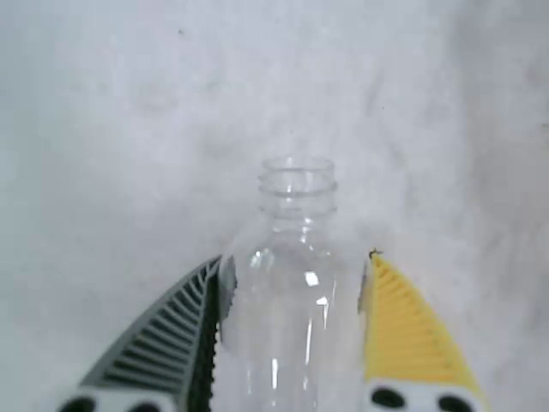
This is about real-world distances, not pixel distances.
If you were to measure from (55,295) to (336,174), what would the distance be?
0.114 metres

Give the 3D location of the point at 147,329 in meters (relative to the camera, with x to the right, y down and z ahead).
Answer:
(-0.030, 0.028, 0.092)

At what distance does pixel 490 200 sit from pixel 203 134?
0.315 ft

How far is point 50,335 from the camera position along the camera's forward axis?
5.87 inches

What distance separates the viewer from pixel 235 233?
135mm

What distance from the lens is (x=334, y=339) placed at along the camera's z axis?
134mm

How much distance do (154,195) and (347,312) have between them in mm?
78

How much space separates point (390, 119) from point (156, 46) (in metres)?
0.081

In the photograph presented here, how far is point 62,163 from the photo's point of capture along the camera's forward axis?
0.454 ft

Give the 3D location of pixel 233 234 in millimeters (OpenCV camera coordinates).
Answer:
(-15, 9, 136)

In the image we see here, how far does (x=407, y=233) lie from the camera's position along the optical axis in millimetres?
129

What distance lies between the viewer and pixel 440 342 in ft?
0.292

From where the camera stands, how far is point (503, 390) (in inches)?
5.25

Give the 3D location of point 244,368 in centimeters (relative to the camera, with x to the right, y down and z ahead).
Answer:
(-1.1, 5.8, 14.0)

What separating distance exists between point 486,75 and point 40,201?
0.513 ft

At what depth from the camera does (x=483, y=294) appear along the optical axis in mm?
129

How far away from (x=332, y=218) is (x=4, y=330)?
0.440ft

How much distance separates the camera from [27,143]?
0.139m
